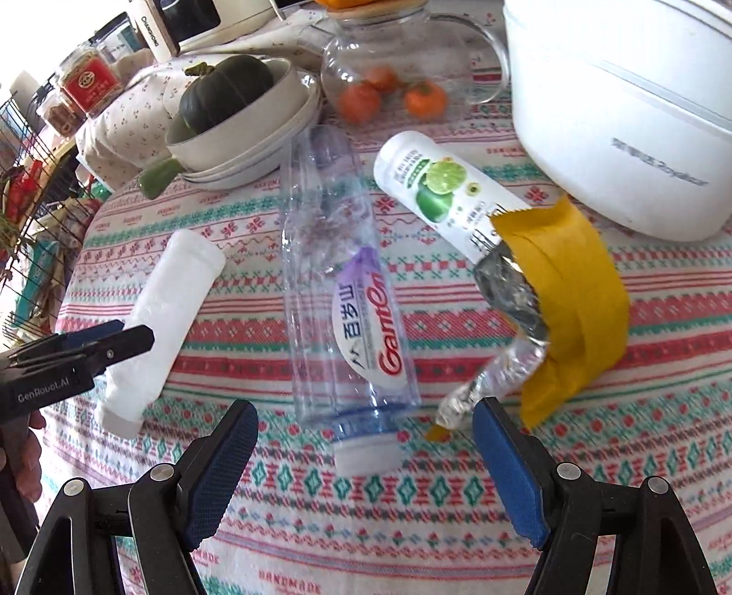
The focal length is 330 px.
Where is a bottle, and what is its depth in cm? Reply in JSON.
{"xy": [354, 381], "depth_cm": 12.9}
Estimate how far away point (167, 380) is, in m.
0.212
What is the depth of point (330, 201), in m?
0.174
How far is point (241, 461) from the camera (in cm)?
8.8
